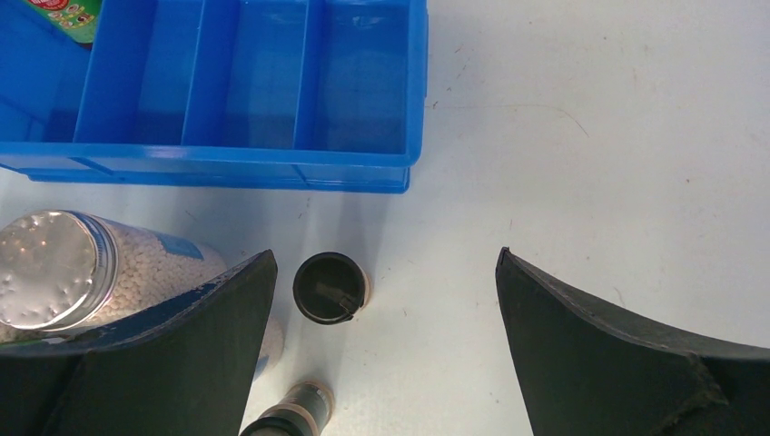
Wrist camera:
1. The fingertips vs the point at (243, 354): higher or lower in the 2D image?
Higher
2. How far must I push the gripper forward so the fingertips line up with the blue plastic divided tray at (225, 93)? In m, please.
0.227 meters
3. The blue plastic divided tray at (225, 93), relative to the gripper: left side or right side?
Left
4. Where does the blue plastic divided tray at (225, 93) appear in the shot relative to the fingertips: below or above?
Above
